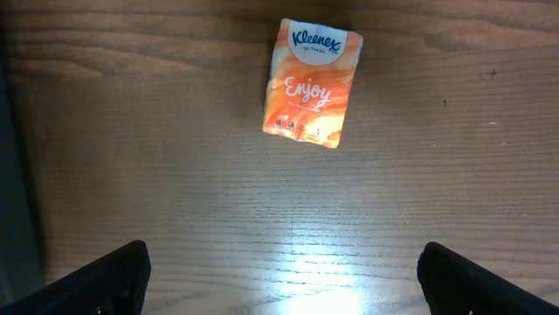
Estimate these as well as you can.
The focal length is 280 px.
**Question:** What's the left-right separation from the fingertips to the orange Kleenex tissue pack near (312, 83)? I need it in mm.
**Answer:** 19mm to the right

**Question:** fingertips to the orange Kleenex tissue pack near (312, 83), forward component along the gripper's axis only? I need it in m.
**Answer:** Approximately 0.108m

